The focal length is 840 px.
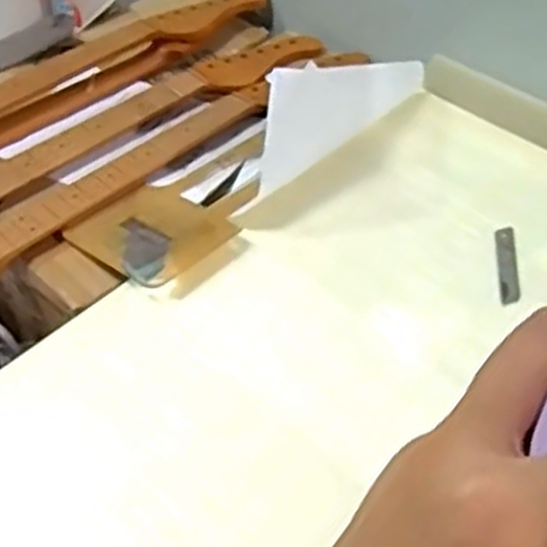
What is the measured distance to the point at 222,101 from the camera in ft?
3.251

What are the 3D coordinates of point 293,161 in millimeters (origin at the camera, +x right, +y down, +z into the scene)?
(20, -113, 857)

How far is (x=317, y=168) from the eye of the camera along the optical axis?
880 millimetres

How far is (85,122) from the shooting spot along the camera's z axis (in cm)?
97.6

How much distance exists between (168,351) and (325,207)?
221 millimetres

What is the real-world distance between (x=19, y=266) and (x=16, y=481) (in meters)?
0.260

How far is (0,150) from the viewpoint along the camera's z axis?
3.156 ft

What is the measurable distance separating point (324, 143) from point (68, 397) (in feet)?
1.193

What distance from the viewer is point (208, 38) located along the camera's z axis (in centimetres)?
110.6

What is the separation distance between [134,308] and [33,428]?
0.147 meters

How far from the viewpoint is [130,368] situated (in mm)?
757

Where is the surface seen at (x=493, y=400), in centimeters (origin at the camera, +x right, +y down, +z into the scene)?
(5.5, 3.1, 23.1)

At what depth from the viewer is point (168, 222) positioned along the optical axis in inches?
33.72

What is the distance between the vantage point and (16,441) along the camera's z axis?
697mm

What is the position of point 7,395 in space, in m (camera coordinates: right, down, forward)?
(-0.230, 0.105, 0.728)

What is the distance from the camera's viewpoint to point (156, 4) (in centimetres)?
117.7
